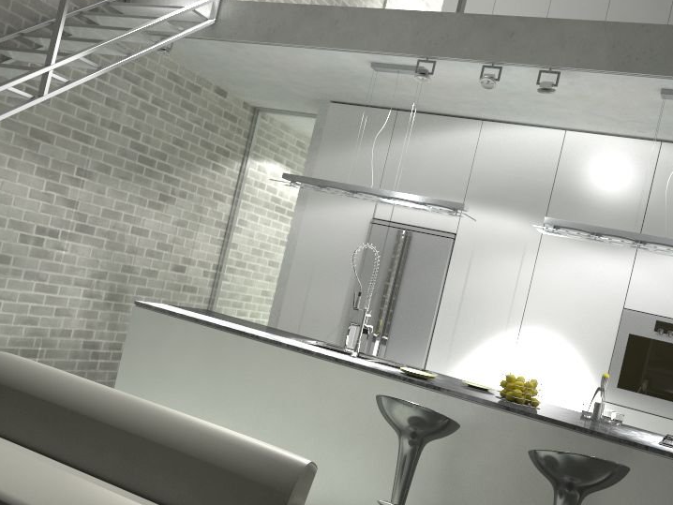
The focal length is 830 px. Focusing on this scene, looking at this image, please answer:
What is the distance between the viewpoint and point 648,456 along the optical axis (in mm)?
4240

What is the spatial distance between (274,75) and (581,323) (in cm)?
319

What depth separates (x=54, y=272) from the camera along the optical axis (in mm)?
6509

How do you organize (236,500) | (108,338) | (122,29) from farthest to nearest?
(108,338) → (122,29) → (236,500)

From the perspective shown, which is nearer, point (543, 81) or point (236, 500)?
point (236, 500)

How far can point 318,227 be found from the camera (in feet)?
24.1

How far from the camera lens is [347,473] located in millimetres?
4906

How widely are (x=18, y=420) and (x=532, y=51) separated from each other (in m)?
3.64

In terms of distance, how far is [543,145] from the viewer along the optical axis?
6605 mm

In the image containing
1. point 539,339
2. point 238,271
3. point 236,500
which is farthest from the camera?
point 238,271

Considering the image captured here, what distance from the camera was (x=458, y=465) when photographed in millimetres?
4635

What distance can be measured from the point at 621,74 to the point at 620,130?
1363mm

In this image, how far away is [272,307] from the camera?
7441 millimetres

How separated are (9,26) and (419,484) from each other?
4.10 m

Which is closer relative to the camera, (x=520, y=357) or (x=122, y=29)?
(x=122, y=29)

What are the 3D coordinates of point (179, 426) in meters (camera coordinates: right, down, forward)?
(-0.67, 0.74, 3.49)

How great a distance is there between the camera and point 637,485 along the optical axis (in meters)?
4.24

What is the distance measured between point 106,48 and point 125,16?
23.0 inches

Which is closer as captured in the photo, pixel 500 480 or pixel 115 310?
pixel 500 480

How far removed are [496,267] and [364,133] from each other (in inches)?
66.0

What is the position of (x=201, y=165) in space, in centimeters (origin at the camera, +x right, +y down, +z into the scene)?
(-130, -84, 794)

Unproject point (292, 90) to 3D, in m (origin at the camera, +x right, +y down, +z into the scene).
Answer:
(-0.39, -1.44, 7.42)

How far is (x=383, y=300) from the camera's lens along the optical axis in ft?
22.7
